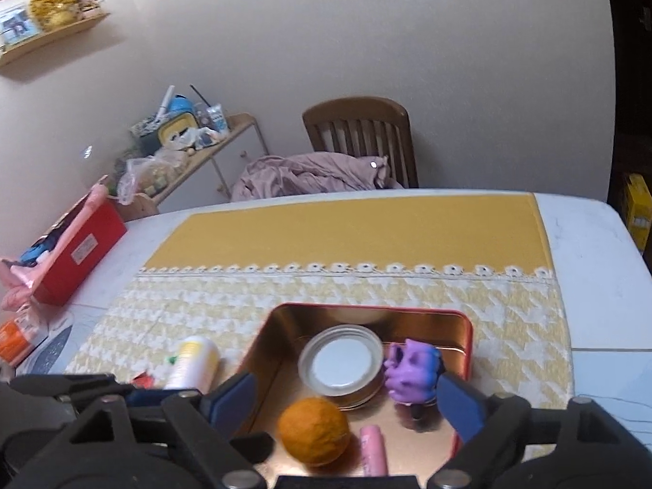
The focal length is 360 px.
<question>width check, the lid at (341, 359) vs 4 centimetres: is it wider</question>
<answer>yes</answer>
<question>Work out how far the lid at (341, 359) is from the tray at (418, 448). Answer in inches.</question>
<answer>Looks like 4.1 inches.</answer>
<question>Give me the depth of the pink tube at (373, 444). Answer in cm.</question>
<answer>Somewhere near 25.7 centimetres.</answer>
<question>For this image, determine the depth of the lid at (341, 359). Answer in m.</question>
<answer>About 0.316 metres.</answer>
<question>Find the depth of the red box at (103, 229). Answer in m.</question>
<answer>That's 0.748 metres.</answer>
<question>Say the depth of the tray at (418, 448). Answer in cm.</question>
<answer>Approximately 26.6 centimetres.</answer>
